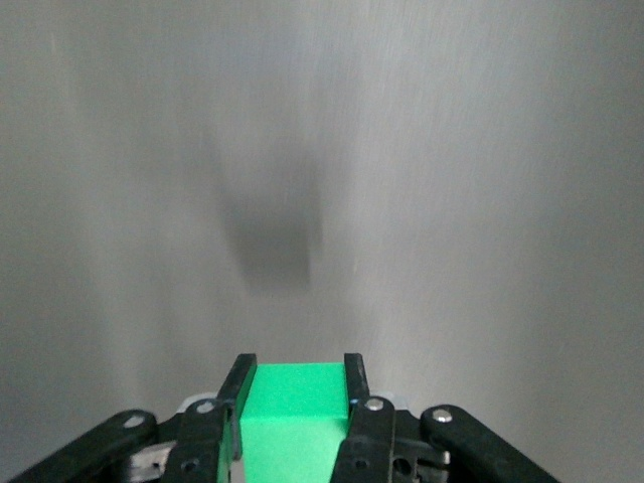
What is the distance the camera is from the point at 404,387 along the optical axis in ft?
0.767

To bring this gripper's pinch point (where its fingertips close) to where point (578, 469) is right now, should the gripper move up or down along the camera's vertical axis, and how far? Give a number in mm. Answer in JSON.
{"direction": "down", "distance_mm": 81}

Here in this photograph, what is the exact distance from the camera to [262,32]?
18.8 centimetres

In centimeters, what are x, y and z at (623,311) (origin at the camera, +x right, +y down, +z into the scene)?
(17.2, 3.8, 22.3)

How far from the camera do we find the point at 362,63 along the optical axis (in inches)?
7.54

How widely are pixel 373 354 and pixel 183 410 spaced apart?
0.126 m

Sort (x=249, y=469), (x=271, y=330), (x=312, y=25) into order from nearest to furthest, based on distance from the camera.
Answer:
1. (x=249, y=469)
2. (x=312, y=25)
3. (x=271, y=330)

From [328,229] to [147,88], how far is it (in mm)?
116

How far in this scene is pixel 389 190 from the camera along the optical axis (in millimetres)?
206

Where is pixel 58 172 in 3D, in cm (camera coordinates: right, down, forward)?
(-13.9, -3.8, 20.2)

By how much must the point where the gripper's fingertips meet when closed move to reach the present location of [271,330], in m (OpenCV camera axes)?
(-0.021, -0.014, 0.060)

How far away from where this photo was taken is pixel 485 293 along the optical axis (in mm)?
220

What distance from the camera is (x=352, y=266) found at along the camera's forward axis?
216 mm

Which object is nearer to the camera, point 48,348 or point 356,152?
point 356,152

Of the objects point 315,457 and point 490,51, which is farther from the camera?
point 490,51

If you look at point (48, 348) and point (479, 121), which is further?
point (48, 348)

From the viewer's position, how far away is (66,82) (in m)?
0.192

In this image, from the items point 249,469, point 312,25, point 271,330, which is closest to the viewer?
point 249,469

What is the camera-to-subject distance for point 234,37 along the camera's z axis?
0.188 meters

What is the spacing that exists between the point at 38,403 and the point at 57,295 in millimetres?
73

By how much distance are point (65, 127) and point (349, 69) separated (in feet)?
0.481

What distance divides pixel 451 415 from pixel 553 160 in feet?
0.515

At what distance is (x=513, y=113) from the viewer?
0.647 ft

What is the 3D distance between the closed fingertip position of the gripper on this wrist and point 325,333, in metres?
0.063

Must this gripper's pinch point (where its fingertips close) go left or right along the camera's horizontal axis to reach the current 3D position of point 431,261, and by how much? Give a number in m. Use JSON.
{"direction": "right", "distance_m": 0.069}

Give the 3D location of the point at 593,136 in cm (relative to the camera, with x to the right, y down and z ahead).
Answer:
(13.9, -5.7, 20.0)

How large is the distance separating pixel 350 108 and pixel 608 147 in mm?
136
